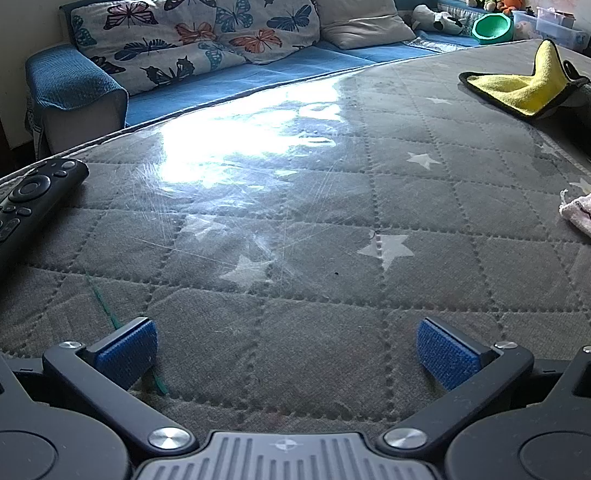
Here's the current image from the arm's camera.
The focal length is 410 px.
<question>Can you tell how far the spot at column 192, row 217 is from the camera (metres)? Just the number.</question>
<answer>0.224</answer>
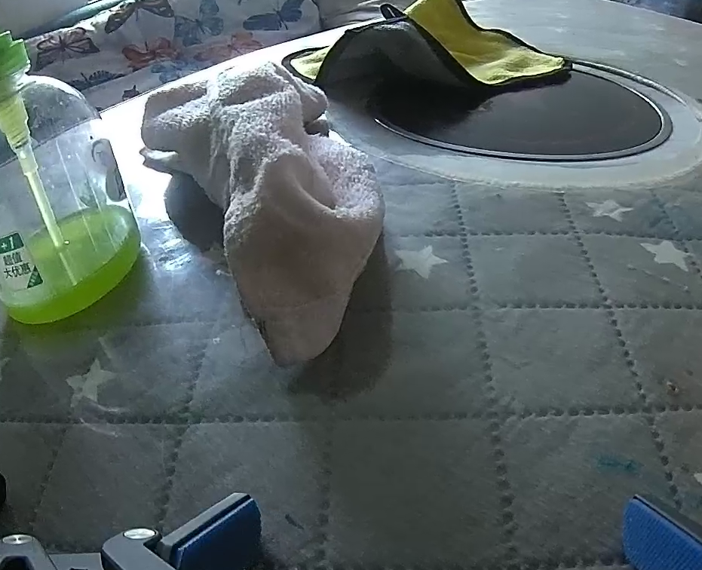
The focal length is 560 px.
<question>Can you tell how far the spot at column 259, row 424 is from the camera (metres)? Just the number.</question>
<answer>0.179</answer>
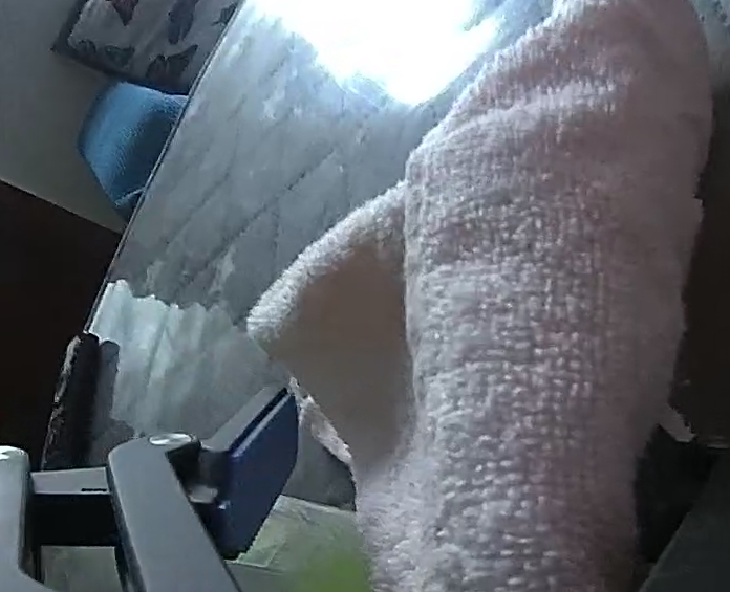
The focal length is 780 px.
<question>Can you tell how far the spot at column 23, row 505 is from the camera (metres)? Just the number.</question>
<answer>0.077</answer>
